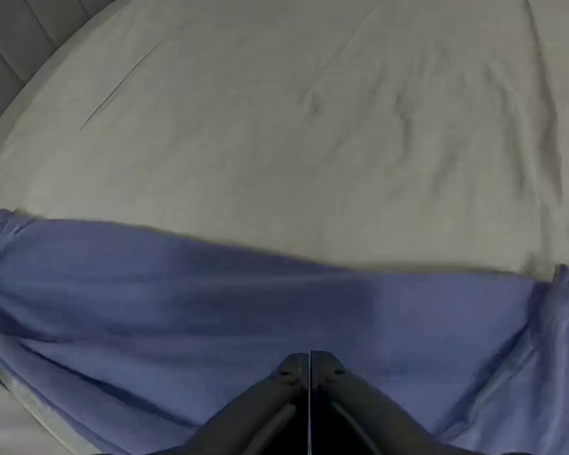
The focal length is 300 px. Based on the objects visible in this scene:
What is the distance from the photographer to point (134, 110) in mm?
295

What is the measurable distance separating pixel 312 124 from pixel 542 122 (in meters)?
0.204

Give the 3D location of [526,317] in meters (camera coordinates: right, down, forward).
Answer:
(0.140, 0.052, 0.132)

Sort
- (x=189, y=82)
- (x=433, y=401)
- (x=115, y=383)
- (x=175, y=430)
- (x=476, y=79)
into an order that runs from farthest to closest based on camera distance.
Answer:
(x=189, y=82), (x=476, y=79), (x=115, y=383), (x=175, y=430), (x=433, y=401)

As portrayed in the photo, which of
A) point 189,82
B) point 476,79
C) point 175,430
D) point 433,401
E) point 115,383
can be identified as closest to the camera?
point 433,401

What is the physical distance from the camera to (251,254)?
189mm

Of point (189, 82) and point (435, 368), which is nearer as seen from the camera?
point (435, 368)

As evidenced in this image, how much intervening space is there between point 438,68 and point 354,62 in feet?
0.265

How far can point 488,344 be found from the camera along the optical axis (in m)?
0.132

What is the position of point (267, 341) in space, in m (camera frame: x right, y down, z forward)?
(-0.010, 0.066, 0.167)

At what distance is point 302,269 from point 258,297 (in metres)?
0.032

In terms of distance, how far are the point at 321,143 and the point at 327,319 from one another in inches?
4.96

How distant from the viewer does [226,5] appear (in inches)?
15.27

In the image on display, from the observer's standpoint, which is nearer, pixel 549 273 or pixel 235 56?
pixel 549 273

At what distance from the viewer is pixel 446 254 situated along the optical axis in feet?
0.530

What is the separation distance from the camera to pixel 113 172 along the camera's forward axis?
0.840ft

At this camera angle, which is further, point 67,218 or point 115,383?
point 67,218

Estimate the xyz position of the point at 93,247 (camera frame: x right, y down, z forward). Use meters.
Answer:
(-0.160, 0.016, 0.220)

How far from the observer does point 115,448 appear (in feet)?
0.506

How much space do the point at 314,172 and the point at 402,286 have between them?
0.097 meters

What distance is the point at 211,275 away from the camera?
19.0 centimetres

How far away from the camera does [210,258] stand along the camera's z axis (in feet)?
0.635

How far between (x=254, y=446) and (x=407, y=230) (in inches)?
5.94
